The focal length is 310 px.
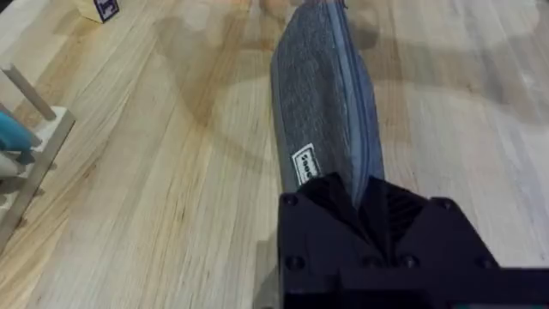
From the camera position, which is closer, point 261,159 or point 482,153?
point 261,159

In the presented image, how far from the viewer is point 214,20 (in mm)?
368

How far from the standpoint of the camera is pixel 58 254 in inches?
8.66

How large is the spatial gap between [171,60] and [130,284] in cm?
22.2

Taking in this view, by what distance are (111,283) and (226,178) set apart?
0.11 m

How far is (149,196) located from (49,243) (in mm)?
74

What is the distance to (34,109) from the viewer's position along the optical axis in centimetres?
28.3

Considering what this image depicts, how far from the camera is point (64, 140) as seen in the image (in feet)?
0.88

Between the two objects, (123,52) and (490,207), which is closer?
(490,207)

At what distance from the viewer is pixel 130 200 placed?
24.5 centimetres

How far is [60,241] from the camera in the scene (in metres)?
0.23

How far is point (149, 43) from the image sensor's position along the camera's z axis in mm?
340

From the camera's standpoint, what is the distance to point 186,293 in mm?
213

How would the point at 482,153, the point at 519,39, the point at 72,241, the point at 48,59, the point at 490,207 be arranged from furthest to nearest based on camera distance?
the point at 519,39 > the point at 48,59 > the point at 482,153 > the point at 490,207 > the point at 72,241

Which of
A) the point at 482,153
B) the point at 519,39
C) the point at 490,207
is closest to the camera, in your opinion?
the point at 490,207

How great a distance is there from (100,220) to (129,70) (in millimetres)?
158

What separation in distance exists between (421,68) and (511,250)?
20.4 centimetres

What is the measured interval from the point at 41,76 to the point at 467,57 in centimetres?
46.0

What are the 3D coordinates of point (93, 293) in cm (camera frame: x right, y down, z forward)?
(-12.0, 9.1, 20.9)

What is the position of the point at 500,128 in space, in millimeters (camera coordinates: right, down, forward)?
(229, -29, 313)

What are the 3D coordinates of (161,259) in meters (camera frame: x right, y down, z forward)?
(-0.079, 0.073, 0.223)

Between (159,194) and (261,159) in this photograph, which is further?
(261,159)

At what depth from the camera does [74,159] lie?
0.26 metres
